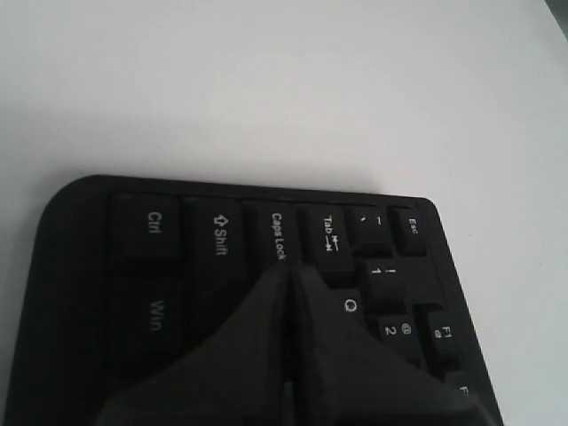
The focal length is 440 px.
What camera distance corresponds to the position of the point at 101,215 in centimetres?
11.8

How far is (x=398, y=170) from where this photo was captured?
208 mm

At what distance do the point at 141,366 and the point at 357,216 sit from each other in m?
0.084

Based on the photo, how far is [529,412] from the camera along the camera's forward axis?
0.606ft

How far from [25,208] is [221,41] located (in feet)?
0.342

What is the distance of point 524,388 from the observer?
18.9 cm

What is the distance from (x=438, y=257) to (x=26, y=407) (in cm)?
13.7

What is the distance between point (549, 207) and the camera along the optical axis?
25.9 centimetres

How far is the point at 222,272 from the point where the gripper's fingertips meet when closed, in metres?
0.022

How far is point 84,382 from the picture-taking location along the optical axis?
0.100 meters

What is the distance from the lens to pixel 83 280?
0.359 ft

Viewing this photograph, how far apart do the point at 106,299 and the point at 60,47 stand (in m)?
0.092

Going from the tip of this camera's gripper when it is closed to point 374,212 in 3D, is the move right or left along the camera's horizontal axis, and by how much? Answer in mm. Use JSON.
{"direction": "right", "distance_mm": 31}

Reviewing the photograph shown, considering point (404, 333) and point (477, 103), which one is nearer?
point (404, 333)

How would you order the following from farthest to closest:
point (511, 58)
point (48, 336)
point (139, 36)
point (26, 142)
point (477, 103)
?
1. point (511, 58)
2. point (477, 103)
3. point (139, 36)
4. point (26, 142)
5. point (48, 336)

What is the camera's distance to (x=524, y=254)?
228 millimetres

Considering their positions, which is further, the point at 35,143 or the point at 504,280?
the point at 504,280

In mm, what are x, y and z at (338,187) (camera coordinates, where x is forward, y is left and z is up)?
(185, -23, 3)

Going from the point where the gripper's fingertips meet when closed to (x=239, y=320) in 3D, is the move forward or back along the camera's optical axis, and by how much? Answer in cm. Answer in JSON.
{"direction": "back", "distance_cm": 3.6}

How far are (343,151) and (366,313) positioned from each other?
8.0 cm

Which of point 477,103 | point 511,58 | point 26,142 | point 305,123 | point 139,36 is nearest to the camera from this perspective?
point 26,142

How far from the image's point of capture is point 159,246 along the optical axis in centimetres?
11.9

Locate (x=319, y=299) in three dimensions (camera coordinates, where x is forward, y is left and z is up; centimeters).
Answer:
(9.3, -0.8, -2.2)

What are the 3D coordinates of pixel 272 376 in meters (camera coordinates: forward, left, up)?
(0.063, 0.001, -0.026)

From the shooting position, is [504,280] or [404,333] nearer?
[404,333]

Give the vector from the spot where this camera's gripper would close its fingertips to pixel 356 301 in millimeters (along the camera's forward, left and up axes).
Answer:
(19, -22, 0)
